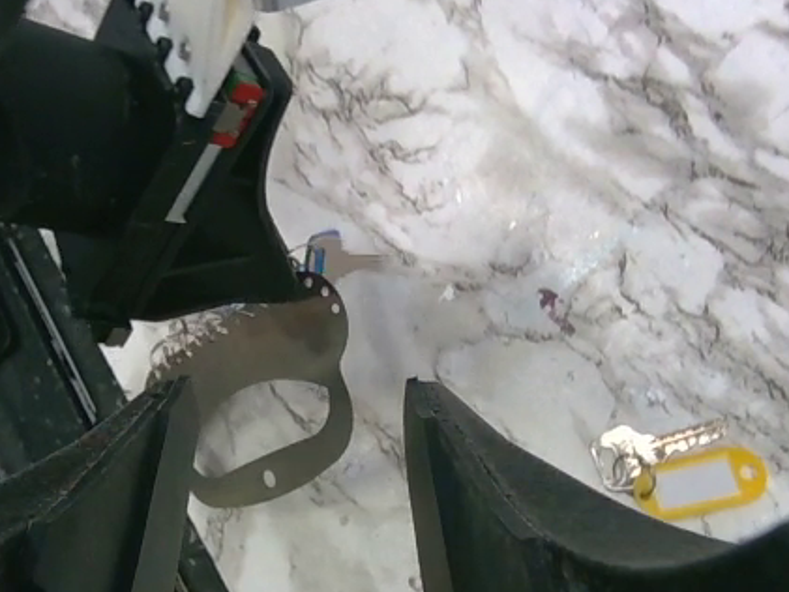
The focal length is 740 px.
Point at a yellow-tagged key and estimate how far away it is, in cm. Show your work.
Pixel: (703, 484)
Opposite edges: (636, 497), (766, 470)
Apparent span = sqrt((766 - 636)^2 + (497 - 470)^2) = 133 px
True span: about 4.9 cm
Depth = focal length * true span / apparent span = 740 * 4.9 / 133 = 27.3 cm
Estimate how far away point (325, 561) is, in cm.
34.6
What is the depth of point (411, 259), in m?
0.36
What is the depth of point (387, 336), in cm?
36.0
